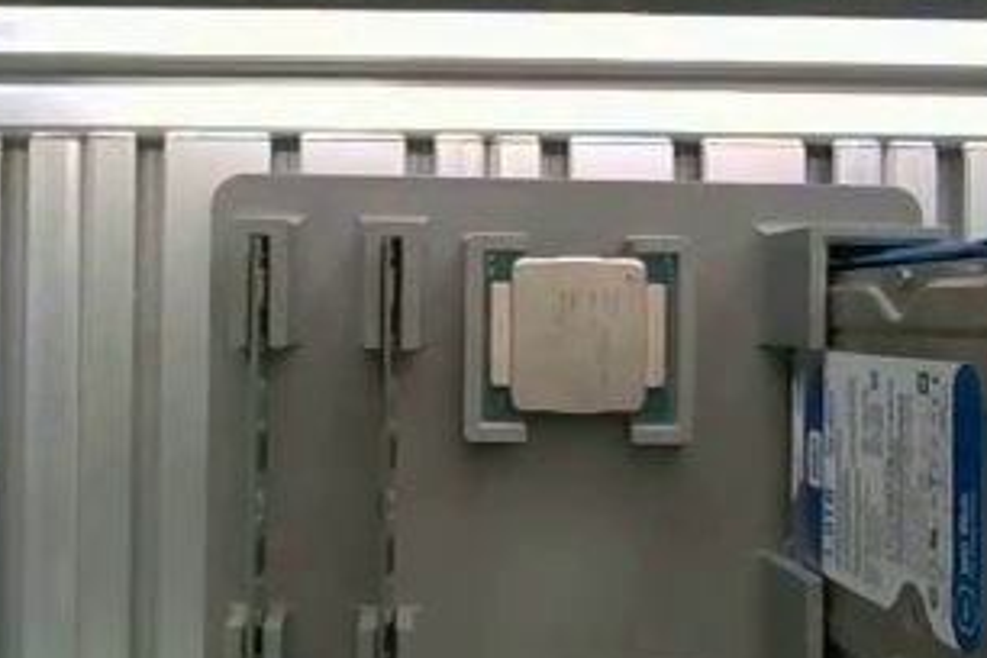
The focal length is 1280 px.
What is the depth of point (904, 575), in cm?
28.7
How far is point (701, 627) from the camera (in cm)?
36.8
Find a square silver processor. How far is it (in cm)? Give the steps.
Position in the image: (578, 324)
Opposite edges: (491, 337), (662, 337)
Size in the image = 662 - 491 = 171 px
Real size: about 4.8 cm
Depth = focal length * real size / size in the image = 1280 * 4.8 / 171 = 35.9 cm
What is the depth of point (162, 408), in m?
0.37
